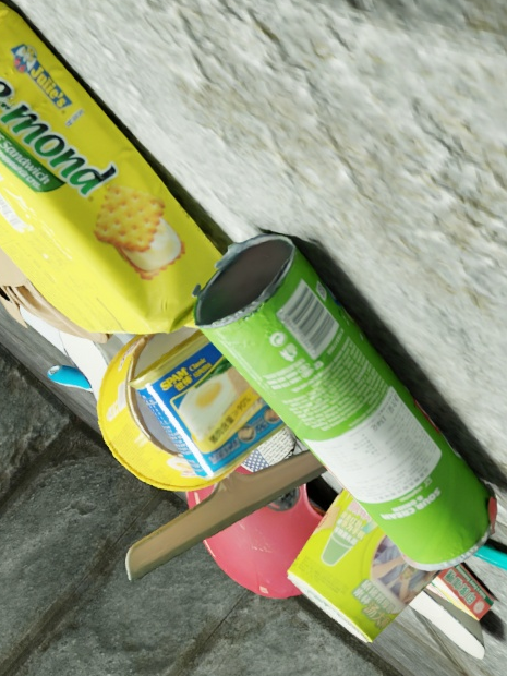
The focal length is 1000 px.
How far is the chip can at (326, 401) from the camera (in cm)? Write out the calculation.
Opposite edges: (222, 257), (471, 554)
Real size parallel to the image plane: about 22.6 cm
Apparent size = sqrt((471 - 222)^2 + (554 - 257)^2) = 388 px
Distance from the camera = focal length * real size / apparent size = 1000 * 22.6 / 388 = 58.2 cm
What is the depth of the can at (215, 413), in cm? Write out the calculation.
Opposite edges: (160, 357), (244, 460)
Real size parallel to the image plane: about 9.0 cm
Apparent size = sqrt((244 - 160)^2 + (460 - 357)^2) = 133 px
Distance from the camera = focal length * real size / apparent size = 1000 * 9.0 / 133 = 67.7 cm
